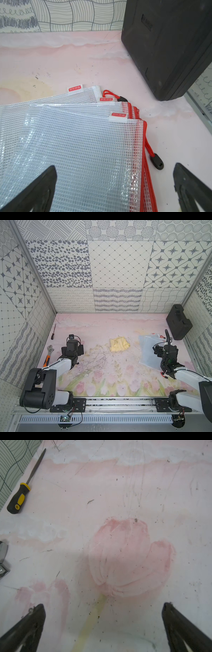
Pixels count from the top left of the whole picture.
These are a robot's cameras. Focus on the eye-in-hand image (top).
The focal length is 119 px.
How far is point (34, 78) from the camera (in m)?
0.26
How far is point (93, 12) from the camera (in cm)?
36.7
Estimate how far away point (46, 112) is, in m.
0.21
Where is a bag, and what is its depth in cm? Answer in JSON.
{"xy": [85, 146], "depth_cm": 18.3}
